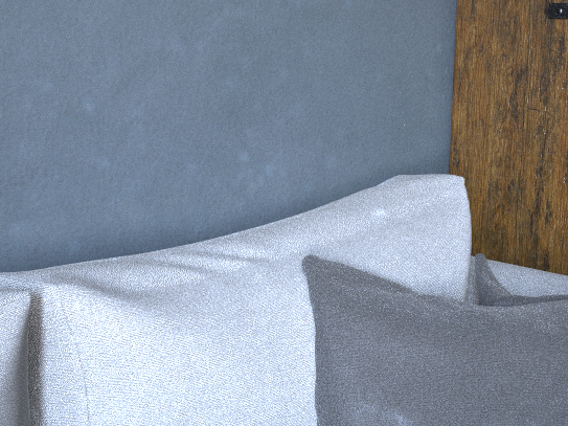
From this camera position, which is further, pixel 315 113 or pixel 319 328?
pixel 315 113

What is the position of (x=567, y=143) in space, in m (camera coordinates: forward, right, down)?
(1.89, 0.58, -0.14)

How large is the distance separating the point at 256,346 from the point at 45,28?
547 mm

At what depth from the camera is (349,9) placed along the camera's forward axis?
1.79 meters

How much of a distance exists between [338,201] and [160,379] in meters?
0.59

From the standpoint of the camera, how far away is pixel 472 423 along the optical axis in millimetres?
1159

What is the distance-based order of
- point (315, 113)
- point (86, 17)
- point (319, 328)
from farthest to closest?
point (315, 113)
point (86, 17)
point (319, 328)

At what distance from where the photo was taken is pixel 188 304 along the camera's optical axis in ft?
3.81

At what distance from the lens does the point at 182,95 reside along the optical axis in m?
1.52

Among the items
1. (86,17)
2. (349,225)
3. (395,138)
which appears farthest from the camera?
(395,138)

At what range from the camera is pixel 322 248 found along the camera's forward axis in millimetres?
1393

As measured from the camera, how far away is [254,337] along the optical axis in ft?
3.89

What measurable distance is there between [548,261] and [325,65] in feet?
2.12

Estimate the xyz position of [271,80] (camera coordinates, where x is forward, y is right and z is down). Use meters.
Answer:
(1.67, -0.02, -0.24)

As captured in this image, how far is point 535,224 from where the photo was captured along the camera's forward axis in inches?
77.5

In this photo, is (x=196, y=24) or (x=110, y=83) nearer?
(x=110, y=83)

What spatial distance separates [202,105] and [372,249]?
1.26ft

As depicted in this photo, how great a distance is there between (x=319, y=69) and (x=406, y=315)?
67cm

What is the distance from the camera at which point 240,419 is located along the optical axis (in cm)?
115

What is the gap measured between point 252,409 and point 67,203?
1.48 feet

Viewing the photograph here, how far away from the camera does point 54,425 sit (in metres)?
1.12

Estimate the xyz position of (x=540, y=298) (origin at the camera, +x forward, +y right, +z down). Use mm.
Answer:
(1453, 402, 135)

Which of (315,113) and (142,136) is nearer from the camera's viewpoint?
(142,136)
